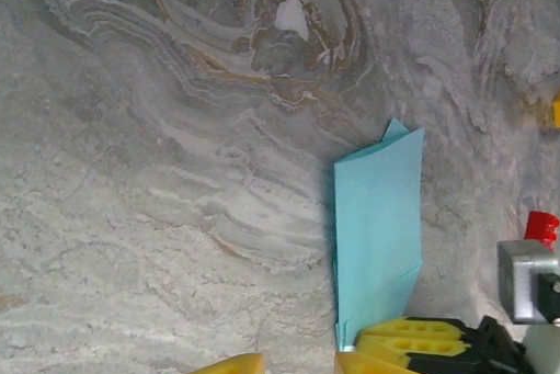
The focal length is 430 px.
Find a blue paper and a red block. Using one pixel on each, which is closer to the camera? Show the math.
Blue paper: pixel (377, 180), depth: about 26.0 cm
Red block: pixel (543, 224), depth: about 45.7 cm
Depths: 26.0 < 45.7
Closer to the camera: blue paper
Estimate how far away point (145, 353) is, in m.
0.18
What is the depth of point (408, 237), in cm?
30.0
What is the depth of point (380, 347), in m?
0.26
